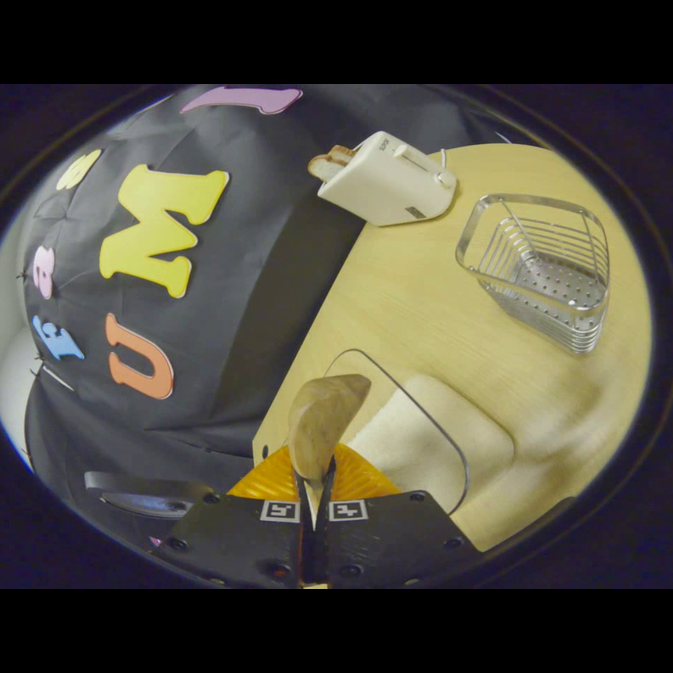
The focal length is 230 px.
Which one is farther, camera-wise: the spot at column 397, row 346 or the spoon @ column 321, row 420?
Farther: the spot at column 397, row 346
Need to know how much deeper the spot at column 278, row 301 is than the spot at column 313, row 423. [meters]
The spot at column 278, row 301 is 0.46 m farther back.
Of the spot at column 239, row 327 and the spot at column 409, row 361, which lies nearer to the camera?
It's the spot at column 409, row 361.
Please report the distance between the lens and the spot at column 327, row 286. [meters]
0.57 m.
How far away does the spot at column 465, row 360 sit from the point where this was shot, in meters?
Depth: 0.23 m.
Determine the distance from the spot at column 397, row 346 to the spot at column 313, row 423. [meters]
I'd say 0.26 m.
